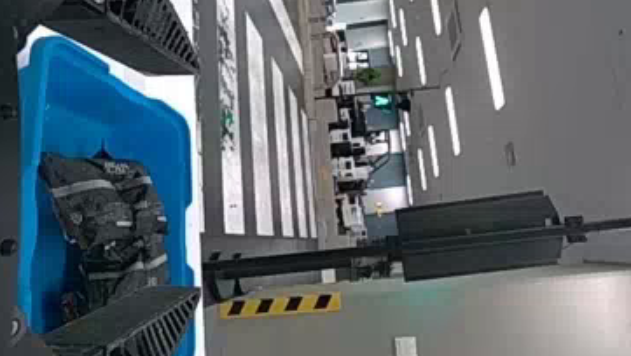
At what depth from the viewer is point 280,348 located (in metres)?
2.41

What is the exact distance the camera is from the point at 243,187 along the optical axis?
3261 millimetres

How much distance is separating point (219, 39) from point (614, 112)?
2.88 m

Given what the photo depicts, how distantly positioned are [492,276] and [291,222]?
9.399ft

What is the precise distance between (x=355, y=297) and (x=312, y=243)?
12.668 feet

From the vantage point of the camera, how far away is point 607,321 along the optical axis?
208.6 cm

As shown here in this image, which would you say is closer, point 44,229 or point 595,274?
point 44,229

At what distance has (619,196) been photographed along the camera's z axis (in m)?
2.42

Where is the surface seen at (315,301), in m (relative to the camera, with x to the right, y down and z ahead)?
(0.003, 0.788, 2.426)

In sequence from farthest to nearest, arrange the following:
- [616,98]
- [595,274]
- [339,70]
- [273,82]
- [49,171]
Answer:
[339,70]
[273,82]
[616,98]
[595,274]
[49,171]

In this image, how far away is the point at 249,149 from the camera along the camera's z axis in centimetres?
350.5

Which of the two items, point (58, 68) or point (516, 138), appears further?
point (516, 138)

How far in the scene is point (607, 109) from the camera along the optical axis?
8.081 feet

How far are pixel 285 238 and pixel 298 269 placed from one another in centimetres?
274.7

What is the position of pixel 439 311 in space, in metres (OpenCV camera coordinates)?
(0.758, 0.817, 2.268)

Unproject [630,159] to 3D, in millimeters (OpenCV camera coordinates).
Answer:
(2007, -118, 2285)

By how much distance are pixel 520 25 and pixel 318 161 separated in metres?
4.62

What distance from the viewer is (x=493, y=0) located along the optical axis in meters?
4.25

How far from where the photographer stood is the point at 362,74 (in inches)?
292.70

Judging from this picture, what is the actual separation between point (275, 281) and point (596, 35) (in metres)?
3.38

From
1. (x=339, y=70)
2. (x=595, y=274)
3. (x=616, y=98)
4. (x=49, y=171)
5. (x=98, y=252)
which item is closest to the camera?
(x=49, y=171)

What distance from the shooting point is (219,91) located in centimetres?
291.8

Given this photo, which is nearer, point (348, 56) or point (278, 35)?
point (278, 35)
